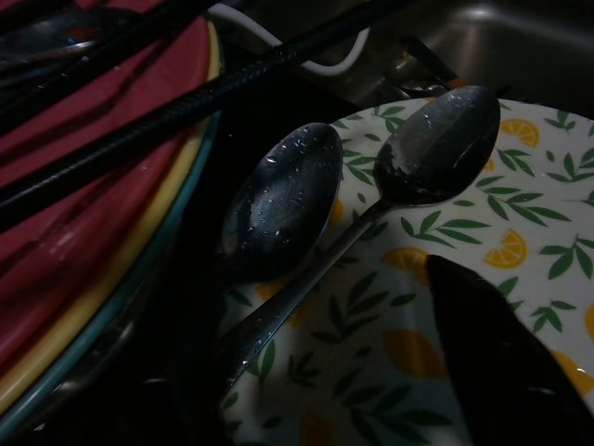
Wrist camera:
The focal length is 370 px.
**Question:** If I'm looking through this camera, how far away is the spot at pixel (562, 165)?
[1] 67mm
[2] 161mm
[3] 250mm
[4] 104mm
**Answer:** 2

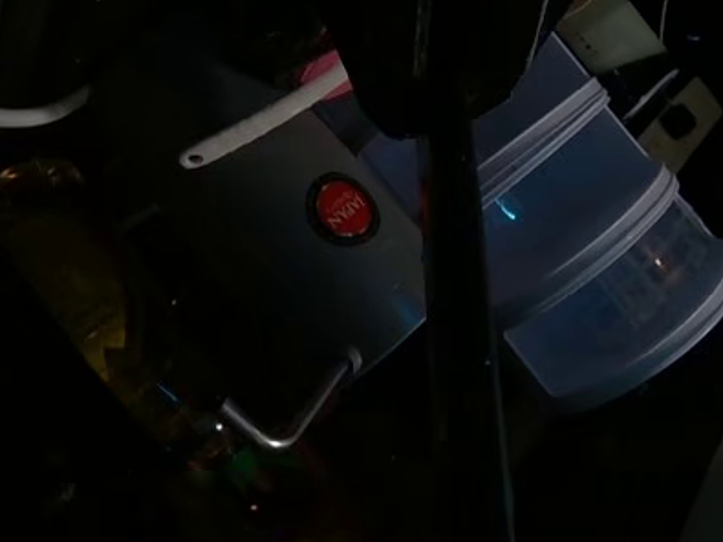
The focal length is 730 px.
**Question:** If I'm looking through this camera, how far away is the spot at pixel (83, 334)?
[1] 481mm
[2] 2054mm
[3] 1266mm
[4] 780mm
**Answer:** 1

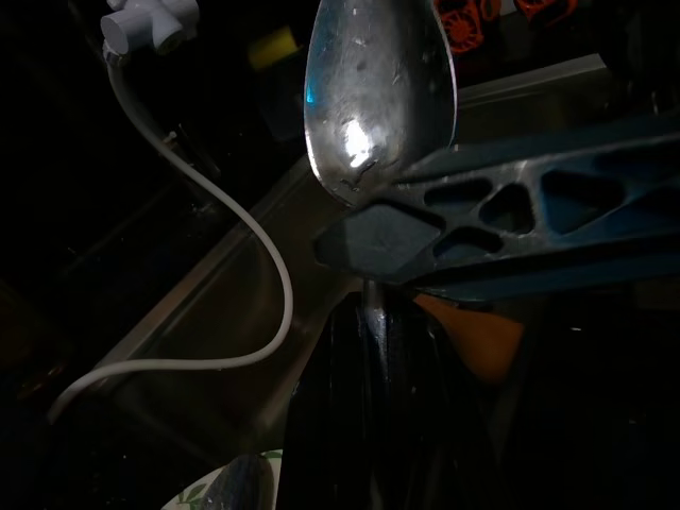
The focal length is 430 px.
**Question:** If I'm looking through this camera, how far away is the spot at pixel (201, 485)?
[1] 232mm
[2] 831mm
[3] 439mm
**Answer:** 1

